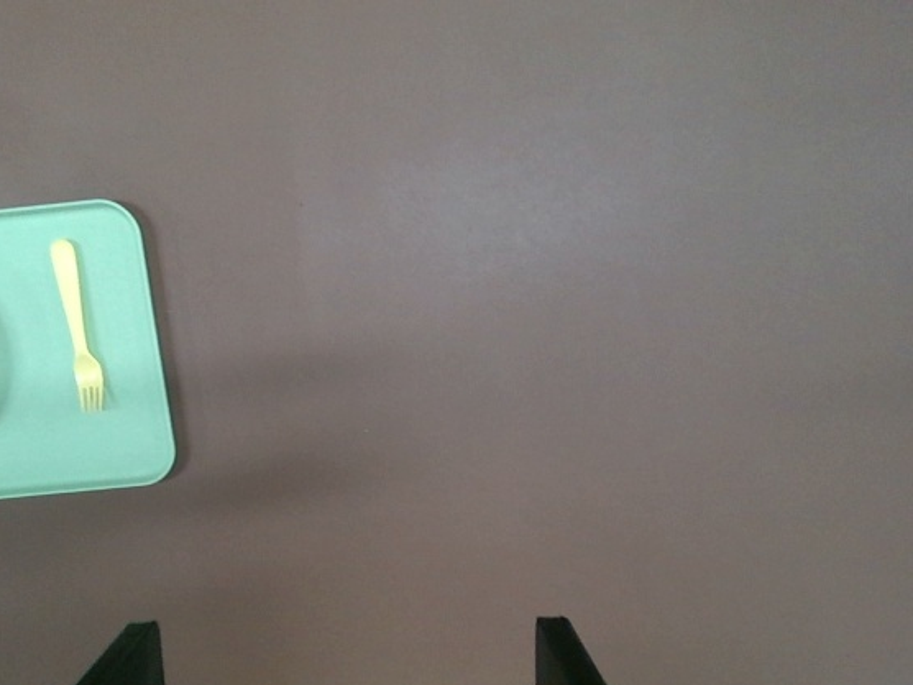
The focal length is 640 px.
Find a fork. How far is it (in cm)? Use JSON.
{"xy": [64, 258], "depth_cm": 57.1}
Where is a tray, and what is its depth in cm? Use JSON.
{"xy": [28, 442], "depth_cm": 60.7}
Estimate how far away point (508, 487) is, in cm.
61.9
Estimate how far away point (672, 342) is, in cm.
59.1
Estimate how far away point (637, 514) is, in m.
0.62
